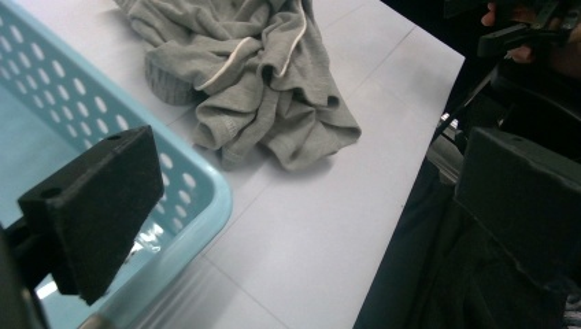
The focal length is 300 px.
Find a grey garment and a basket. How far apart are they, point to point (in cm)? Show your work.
Grey garment: pixel (236, 50), depth ≈ 22.2 cm
Basket: pixel (65, 108), depth ≈ 17.0 cm
Gap in the image plane ≈ 10.4 cm
Depth gap = 22.2 - 17.0 = 5.2 cm
Total distance = √(gap in the image plane² + depth gap²) = √(10.4² + 5.2²) = 11.6 cm
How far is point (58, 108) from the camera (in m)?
0.175
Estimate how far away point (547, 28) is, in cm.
29.5
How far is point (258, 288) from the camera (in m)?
0.191
